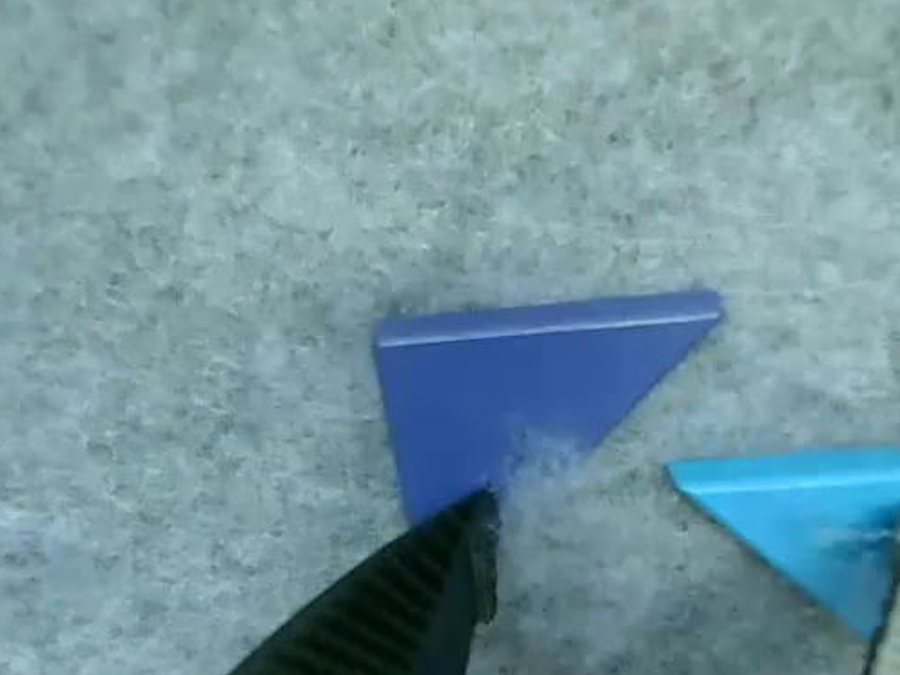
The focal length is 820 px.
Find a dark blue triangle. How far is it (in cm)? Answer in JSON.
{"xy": [508, 383], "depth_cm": 11.6}
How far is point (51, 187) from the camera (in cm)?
11.3
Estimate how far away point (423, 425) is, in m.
0.119
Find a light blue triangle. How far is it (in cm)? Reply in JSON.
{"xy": [810, 512], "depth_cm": 11.7}
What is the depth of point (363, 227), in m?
0.113
